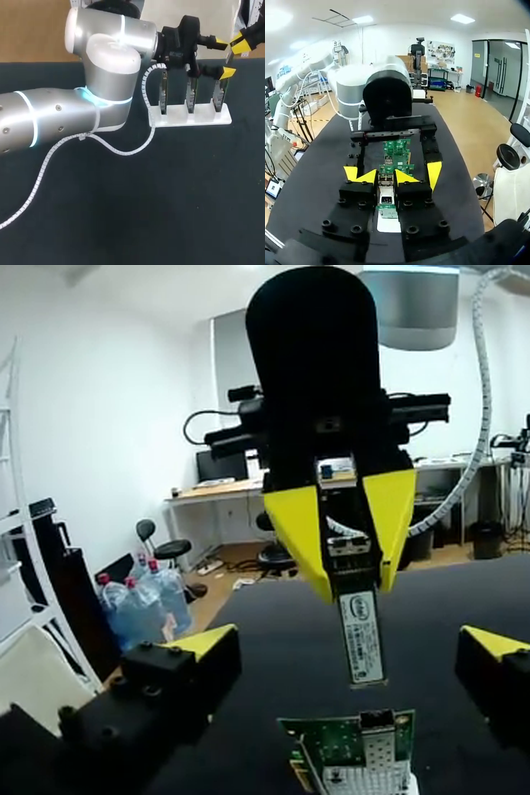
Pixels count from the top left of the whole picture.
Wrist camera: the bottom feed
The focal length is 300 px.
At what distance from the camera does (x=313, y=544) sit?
4.93 inches

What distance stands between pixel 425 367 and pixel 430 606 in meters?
2.709

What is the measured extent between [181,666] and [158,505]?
2776 mm

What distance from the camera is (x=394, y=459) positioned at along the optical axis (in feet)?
0.459

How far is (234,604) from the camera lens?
1.829 feet

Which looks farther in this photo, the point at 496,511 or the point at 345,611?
the point at 496,511

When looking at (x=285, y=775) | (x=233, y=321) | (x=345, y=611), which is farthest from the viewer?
(x=233, y=321)

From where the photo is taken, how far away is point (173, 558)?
2295 mm

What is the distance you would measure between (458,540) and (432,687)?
2.496m

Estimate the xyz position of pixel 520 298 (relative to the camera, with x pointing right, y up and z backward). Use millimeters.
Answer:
(2347, 2416, -1514)

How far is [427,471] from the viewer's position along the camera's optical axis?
238.8 centimetres

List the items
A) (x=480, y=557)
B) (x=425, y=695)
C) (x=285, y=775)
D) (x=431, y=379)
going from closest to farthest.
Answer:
(x=285, y=775)
(x=425, y=695)
(x=480, y=557)
(x=431, y=379)

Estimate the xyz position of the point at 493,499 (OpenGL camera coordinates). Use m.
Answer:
(1.962, 0.261, -2.075)

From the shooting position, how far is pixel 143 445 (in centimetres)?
246.3

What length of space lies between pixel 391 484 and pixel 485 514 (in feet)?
9.222

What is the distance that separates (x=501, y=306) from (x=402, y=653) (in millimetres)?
3407

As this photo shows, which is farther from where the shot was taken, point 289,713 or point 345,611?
point 289,713

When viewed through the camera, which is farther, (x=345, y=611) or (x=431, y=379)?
(x=431, y=379)

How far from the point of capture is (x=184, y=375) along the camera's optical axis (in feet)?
9.643

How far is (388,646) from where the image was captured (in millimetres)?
354

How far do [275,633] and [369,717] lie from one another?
13.62 inches

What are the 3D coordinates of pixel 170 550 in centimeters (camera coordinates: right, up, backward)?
(-73.7, -15.3, -224.9)

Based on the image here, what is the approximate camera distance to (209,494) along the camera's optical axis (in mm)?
2577
